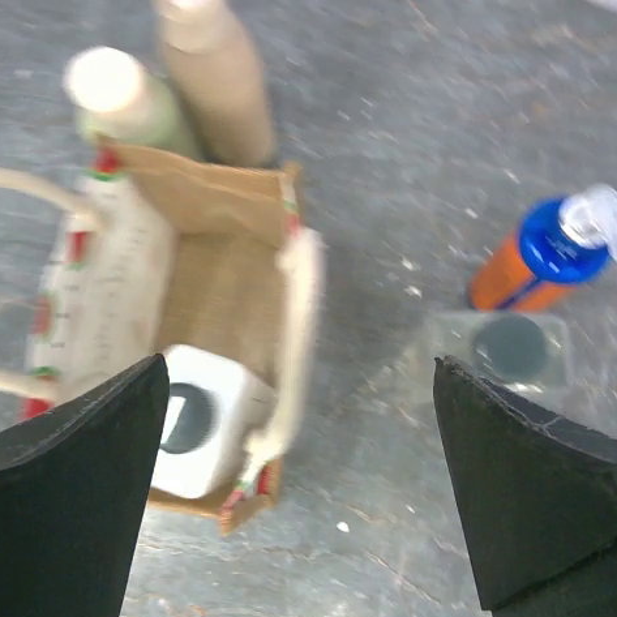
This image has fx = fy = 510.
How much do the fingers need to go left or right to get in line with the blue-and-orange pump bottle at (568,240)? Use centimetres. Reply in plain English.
The off-center distance of the blue-and-orange pump bottle at (568,240) from the gripper centerline is 15.2 centimetres right.

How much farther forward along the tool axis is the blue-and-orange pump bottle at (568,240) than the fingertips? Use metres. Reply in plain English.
Projected onto the approach axis, the distance from the fingertips to the blue-and-orange pump bottle at (568,240) comes to 0.132 metres.

